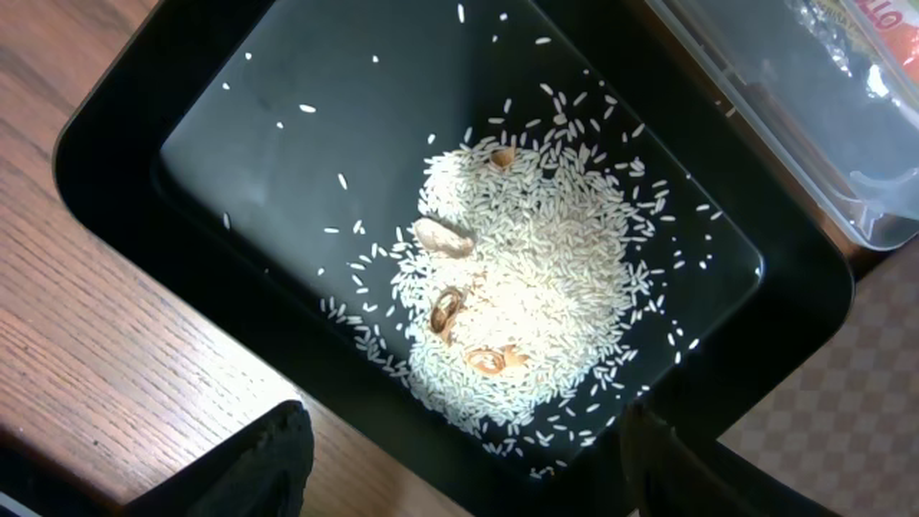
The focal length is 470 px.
Operator: you're the gripper. is the black tray located at x=148, y=194 less than 400 mm from your fingertips?
Options: Yes | No
Robot: Yes
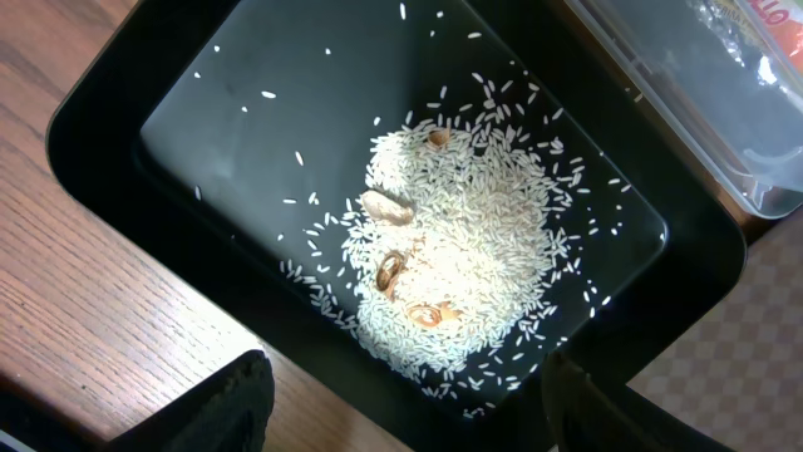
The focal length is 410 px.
Operator: you're the gripper. is the black tray located at x=129, y=175 less than 74 mm from your fingertips?
Options: Yes | No
Robot: No
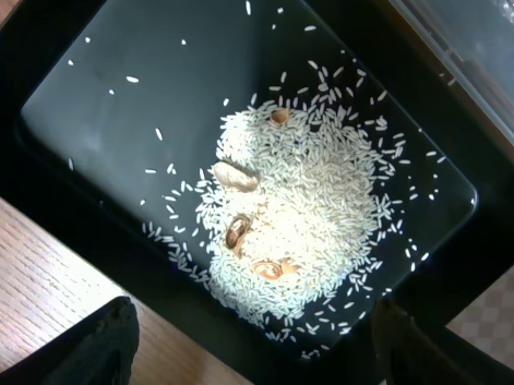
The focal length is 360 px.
Operator: you're the gripper. is the black tray located at x=13, y=159 less than 310 mm from your fingertips?
Options: No | Yes
Robot: Yes
